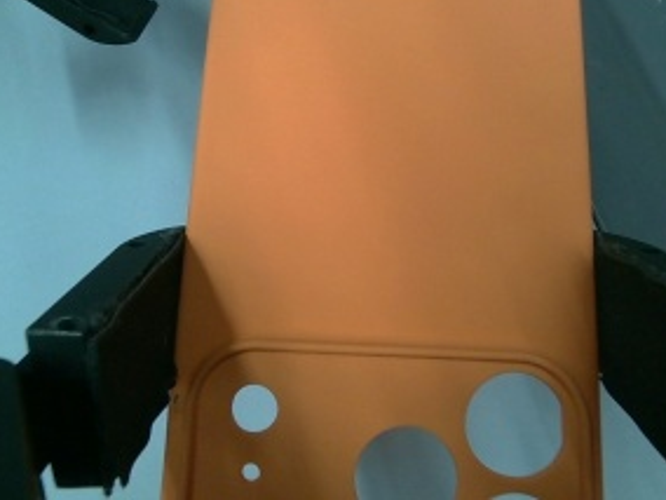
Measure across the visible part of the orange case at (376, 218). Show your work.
Actual size: about 6.5 cm
Endpoints: (191, 218), (589, 218)
Apparent size = 589 - 191 = 398 px
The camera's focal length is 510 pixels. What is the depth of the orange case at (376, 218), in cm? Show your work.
Distance = focal length * actual size / apparent size = 510 * 6.5 / 398 = 8.3 cm
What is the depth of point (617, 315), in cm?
7.6
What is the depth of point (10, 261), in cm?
17.1
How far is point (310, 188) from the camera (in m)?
0.084
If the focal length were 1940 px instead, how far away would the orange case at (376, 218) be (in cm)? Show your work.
Distance = focal length * actual size / apparent size = 1940 * 6.5 / 398 = 31.7 cm
